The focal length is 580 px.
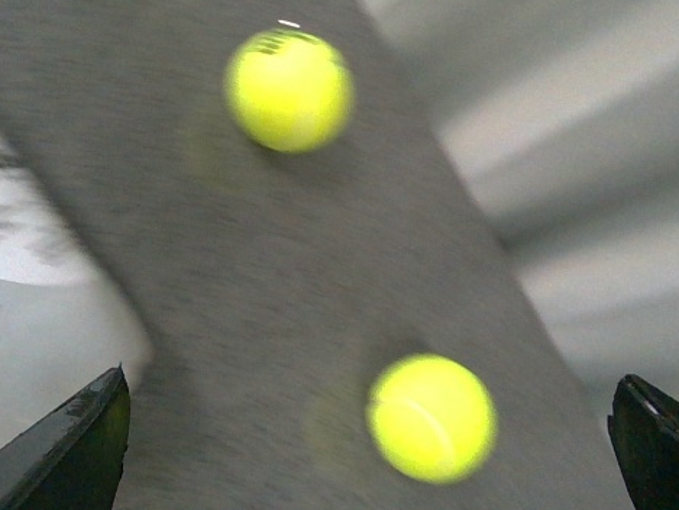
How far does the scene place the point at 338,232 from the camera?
0.430m

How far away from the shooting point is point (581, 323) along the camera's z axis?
0.494 m

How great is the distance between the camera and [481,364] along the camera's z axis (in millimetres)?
469

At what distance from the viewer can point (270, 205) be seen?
1.308 ft

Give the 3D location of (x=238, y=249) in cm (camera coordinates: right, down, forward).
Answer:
(-6.5, -0.3, 36.6)

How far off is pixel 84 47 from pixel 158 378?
206 mm

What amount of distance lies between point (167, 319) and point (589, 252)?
13.34 inches

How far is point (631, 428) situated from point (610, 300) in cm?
41.4

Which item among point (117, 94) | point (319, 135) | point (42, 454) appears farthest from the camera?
point (319, 135)

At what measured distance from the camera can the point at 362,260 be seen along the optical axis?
435mm

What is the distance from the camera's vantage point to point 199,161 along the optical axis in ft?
1.224

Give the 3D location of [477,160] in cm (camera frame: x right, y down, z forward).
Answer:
(10.7, -7.4, 45.7)

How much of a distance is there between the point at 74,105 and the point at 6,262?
5.86 inches

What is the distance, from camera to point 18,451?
0.076 m

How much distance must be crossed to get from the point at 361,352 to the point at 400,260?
0.097m

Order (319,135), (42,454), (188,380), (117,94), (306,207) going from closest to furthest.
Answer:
1. (42,454)
2. (188,380)
3. (117,94)
4. (319,135)
5. (306,207)

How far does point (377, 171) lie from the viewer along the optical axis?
47.9cm

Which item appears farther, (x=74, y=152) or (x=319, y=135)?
(x=319, y=135)

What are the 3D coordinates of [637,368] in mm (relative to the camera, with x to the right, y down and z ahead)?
(253, 97, 498)

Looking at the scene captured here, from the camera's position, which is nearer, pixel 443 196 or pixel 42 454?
pixel 42 454

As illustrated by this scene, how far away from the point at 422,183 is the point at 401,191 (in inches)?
0.82

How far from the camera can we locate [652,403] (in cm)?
9.2

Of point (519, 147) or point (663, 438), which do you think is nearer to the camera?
point (663, 438)
